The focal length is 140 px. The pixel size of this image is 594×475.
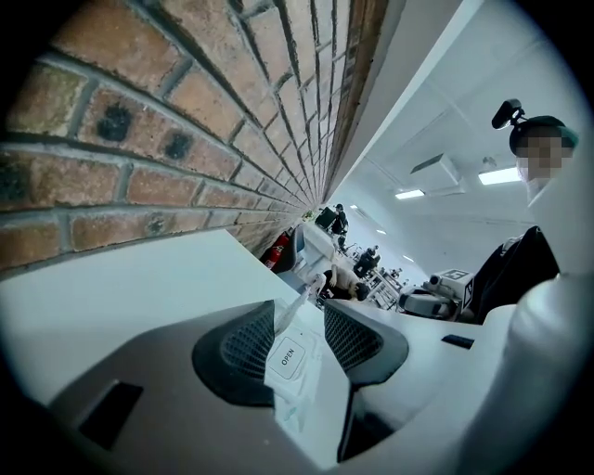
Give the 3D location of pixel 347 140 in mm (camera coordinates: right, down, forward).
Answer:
(345, -648, 831)

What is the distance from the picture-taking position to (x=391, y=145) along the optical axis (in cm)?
234.7

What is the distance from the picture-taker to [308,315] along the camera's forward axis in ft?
0.968

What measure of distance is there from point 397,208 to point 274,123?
5342mm

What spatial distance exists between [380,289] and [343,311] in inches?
200.64

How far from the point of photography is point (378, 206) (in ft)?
14.425

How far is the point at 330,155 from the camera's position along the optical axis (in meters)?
0.842

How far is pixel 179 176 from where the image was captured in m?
0.151

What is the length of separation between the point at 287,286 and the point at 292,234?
498 mm

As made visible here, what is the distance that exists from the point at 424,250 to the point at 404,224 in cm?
128.8

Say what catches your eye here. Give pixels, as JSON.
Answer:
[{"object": "wet wipes pack", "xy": [290, 358]}]

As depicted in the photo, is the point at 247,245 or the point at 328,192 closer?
the point at 247,245

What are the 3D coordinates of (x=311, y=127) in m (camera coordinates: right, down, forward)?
(0.043, -0.323, 0.363)

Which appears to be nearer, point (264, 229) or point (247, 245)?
point (247, 245)

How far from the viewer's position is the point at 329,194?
2.997 m

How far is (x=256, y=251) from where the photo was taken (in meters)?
0.993

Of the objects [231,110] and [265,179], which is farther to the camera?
[265,179]

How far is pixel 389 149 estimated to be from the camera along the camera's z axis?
2511 mm
